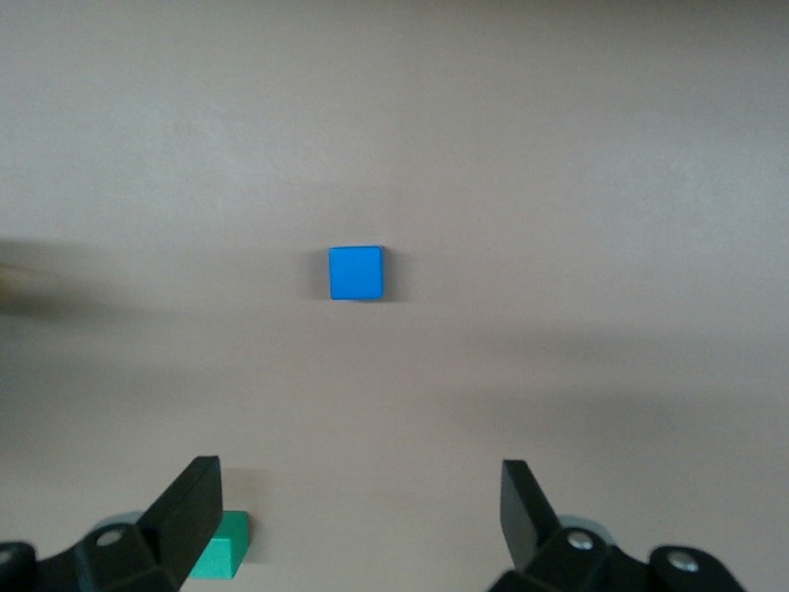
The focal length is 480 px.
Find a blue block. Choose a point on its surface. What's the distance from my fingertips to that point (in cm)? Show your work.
Where the fingertips would meet: at (366, 471), depth ≈ 16.4 cm
Blue block: at (354, 265), depth ≈ 45.5 cm
Forward = object depth − fingertip depth = 45.5 − 16.4 = 29.1 cm
Right of the fingertips ≈ -3.0 cm
Down from the fingertips ≈ -9.0 cm
Distance = √(forward² + right² + down²) = √(29.1² + (-3.0)² + (-9.0)²) = 30.6 cm
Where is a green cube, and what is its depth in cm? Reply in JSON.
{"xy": [220, 560], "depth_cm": 50.4}
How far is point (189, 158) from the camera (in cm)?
49.0
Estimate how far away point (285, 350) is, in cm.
51.9
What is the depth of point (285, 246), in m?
0.502
